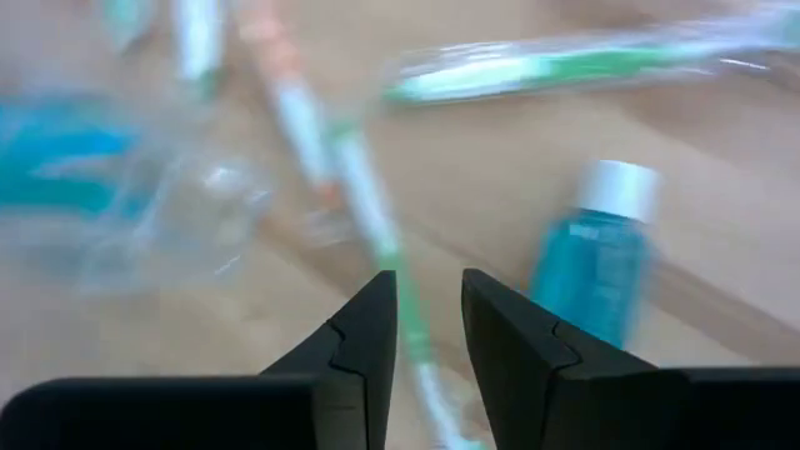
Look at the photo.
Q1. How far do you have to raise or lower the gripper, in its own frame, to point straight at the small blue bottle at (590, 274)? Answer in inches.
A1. Down by 0.8 in

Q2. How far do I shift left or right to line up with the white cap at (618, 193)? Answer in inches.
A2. Right by 2.9 in

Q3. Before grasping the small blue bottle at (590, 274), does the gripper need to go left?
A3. No

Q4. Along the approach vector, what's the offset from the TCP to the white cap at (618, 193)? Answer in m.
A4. 0.052 m

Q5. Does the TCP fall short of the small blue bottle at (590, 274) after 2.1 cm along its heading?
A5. Yes

